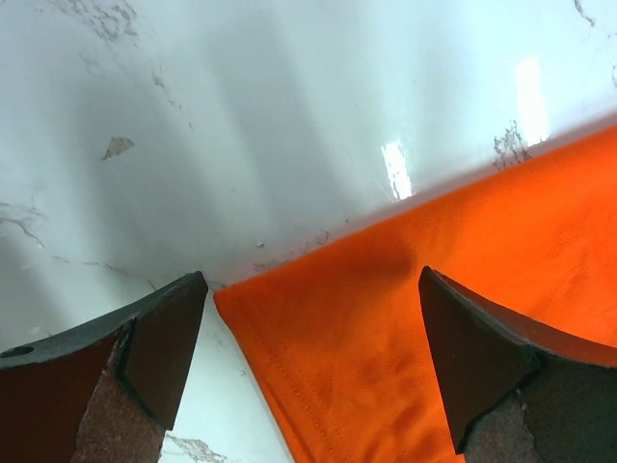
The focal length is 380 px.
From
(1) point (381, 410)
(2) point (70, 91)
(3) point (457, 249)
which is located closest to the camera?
(2) point (70, 91)

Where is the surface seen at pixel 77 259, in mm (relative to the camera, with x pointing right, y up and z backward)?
(-90, -10, -142)

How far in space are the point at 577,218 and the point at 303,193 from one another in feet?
0.40

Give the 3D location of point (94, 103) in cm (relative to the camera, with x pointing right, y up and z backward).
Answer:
(-7.4, 4.4, -12.6)

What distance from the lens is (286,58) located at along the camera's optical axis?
0.431 feet

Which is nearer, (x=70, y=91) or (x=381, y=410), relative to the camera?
(x=70, y=91)

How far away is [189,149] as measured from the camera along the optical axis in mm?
136

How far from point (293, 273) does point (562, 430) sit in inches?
4.18

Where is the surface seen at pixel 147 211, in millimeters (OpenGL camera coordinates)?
(-62, 8, -141)

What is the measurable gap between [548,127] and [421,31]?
0.223 feet

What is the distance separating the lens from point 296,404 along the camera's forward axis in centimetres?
17.3

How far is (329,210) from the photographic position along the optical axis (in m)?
0.15

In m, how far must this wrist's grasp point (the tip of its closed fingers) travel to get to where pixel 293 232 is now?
0.02

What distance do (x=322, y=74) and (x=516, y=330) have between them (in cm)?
10.2

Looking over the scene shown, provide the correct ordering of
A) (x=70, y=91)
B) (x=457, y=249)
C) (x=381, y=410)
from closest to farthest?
(x=70, y=91)
(x=457, y=249)
(x=381, y=410)

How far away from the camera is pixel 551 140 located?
157 millimetres

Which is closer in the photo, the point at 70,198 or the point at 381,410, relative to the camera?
the point at 70,198

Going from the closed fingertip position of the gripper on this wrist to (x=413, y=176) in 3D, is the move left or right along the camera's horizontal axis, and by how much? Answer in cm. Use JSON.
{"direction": "right", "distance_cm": 4.2}

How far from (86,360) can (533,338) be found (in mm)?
93

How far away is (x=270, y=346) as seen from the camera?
16.2cm

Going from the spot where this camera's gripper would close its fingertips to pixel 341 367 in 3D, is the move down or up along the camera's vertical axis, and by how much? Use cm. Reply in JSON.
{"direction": "down", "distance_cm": 4.2}

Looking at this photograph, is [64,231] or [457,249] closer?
[64,231]

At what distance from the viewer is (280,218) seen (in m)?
0.15

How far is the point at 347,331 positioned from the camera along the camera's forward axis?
166mm

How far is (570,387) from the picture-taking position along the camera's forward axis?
6.2 cm

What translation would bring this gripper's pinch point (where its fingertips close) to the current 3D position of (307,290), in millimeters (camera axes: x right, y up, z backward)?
(-1, -6, -9)
